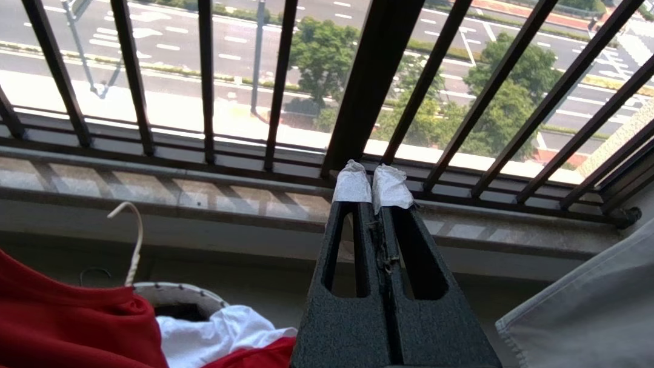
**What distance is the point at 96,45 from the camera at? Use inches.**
From the lens, the point at 96,45 is about 28.1 in away.

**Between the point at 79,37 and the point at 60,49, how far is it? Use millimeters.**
From the point at 60,49 to the point at 79,37 it is 58 mm.

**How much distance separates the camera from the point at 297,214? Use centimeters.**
The point at 297,214 is at a depth of 90.2 cm.

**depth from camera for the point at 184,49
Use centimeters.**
The point at 184,49 has a depth from the camera of 72.9 cm.

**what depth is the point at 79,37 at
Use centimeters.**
The distance between the lens and the point at 79,37 is 69.8 cm.

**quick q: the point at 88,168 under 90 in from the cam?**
Yes

